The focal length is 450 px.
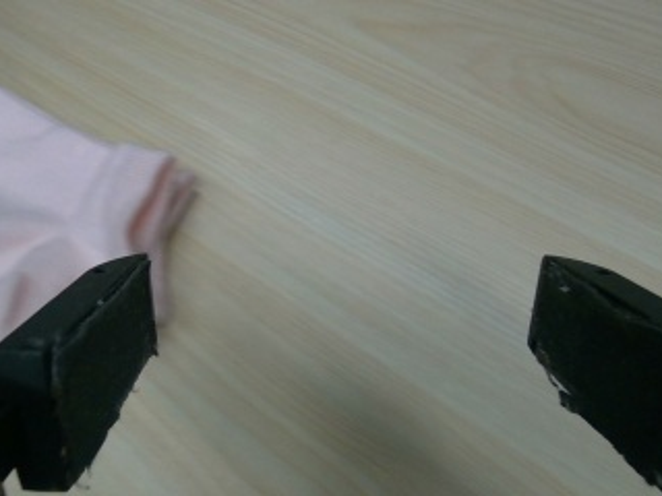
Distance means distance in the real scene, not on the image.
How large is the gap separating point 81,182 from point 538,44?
0.687ft

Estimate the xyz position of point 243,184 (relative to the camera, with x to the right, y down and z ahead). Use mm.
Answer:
(-36, -26, 183)

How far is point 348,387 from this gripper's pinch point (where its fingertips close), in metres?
0.053

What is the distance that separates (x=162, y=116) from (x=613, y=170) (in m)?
0.189

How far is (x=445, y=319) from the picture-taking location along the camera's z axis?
0.517ft

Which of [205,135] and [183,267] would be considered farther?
[205,135]

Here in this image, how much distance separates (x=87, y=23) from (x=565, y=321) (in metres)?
0.260

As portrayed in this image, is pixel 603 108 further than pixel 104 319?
Yes

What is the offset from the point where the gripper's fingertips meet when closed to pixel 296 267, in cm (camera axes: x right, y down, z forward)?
(-1.4, 0.1, 5.4)

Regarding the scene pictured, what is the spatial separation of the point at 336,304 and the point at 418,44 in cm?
13.3

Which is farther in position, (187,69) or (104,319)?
(187,69)

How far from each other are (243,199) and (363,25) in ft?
0.360

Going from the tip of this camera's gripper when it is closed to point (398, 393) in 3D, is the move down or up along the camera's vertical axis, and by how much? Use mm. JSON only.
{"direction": "down", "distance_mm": 41}

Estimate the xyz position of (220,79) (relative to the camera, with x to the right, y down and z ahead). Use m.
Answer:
(-0.052, -0.079, 0.208)

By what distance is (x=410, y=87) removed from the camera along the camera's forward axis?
0.202m

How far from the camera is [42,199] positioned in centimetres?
17.7

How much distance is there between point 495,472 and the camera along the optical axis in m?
0.137

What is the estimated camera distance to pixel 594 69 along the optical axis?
0.667ft

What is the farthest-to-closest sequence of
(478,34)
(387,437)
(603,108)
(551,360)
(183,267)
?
(478,34), (603,108), (183,267), (387,437), (551,360)

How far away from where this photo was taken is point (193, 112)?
7.86 inches

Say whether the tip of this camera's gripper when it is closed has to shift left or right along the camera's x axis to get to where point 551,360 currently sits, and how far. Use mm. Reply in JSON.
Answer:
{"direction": "right", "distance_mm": 41}

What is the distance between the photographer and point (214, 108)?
0.200 meters

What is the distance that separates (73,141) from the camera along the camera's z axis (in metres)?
0.185

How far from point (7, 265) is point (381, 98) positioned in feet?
0.542

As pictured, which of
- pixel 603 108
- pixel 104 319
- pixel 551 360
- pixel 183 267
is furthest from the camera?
pixel 603 108

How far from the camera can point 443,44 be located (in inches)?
8.36

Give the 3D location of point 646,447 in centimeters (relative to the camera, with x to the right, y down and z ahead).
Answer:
(4.6, 2.9, 6.8)
